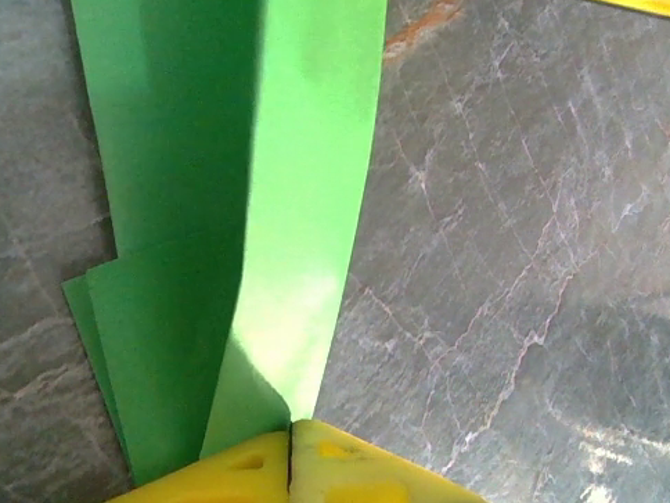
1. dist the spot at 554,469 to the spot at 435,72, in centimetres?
11.2 cm
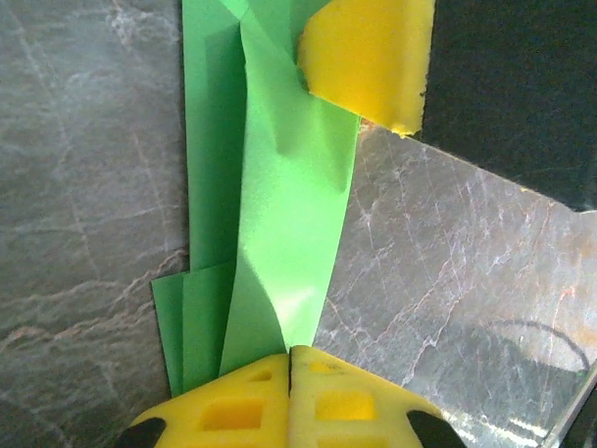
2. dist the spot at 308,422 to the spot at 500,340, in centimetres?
16.2 cm
